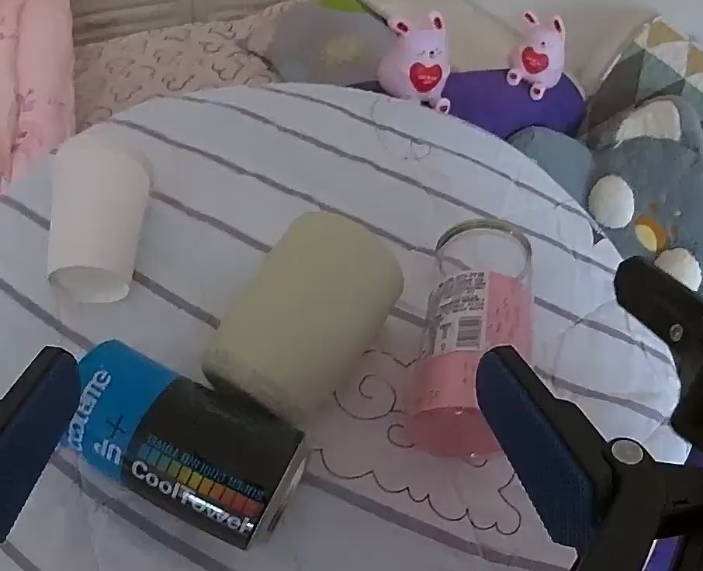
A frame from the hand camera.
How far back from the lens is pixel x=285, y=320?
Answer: It's 22.3 centimeters away.
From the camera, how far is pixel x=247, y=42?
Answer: It's 125.4 centimeters away.
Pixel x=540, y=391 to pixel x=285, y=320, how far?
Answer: Best guess: 14.7 centimeters.
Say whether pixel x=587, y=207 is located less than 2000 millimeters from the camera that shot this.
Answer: Yep.
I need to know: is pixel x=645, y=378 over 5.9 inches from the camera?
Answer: Yep.
